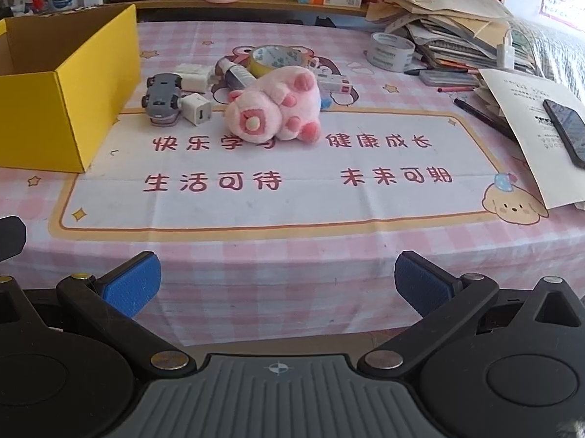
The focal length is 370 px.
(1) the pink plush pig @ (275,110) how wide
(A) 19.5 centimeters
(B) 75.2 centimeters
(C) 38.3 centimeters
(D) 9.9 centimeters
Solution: D
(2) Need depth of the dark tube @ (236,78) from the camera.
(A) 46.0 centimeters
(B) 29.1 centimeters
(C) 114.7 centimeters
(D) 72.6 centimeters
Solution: A
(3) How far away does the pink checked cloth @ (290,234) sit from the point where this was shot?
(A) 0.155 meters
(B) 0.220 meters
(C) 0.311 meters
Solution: C
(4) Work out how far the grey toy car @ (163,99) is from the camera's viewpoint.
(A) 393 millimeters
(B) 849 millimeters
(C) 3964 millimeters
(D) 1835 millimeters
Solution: A
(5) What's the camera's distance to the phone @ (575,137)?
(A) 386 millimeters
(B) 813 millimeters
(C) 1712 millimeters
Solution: A
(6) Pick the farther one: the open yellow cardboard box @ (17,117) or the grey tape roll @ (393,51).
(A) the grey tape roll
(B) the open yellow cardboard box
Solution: A
